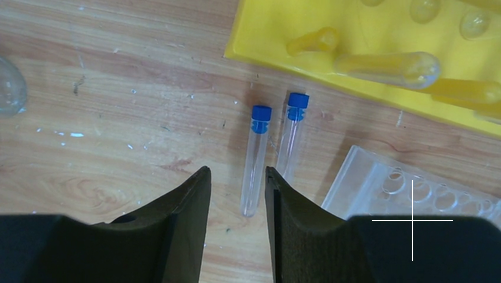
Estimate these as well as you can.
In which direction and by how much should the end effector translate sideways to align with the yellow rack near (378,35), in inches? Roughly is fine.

right: 3

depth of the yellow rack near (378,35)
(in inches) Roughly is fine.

6

